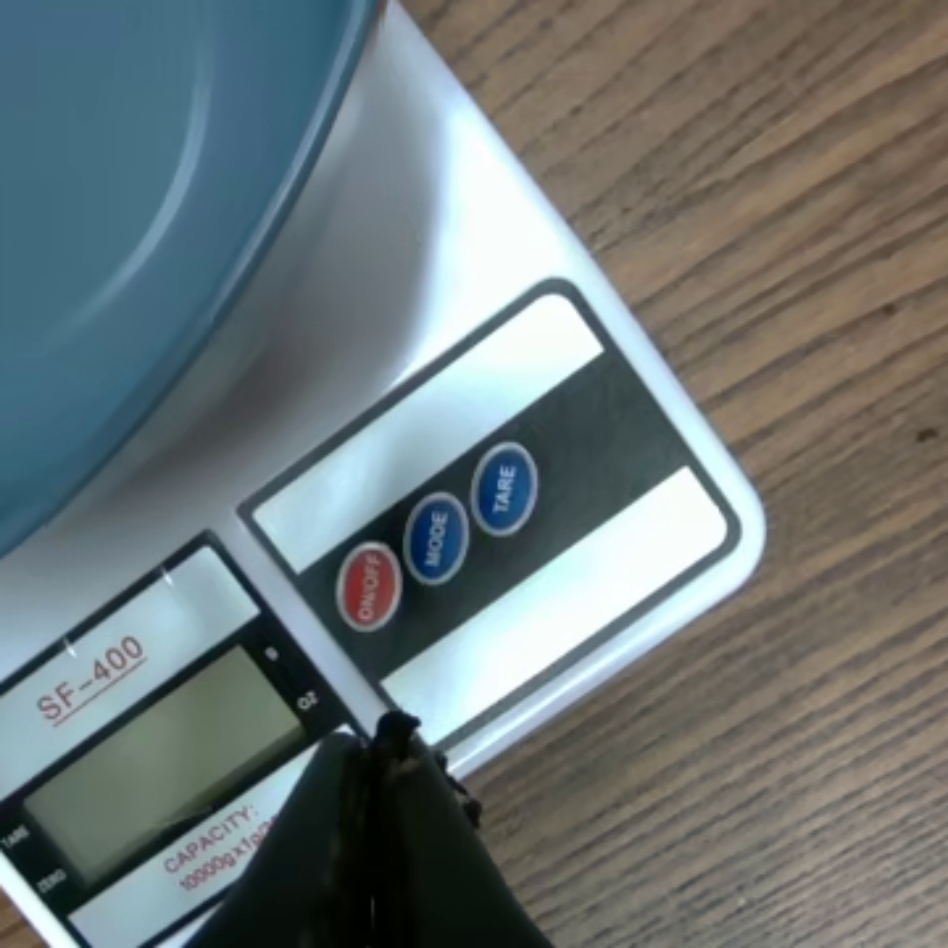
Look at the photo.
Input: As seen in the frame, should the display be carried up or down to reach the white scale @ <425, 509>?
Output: Up.
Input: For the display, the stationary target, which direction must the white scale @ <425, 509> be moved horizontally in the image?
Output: Left.
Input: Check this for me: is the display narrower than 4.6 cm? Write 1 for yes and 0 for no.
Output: 1
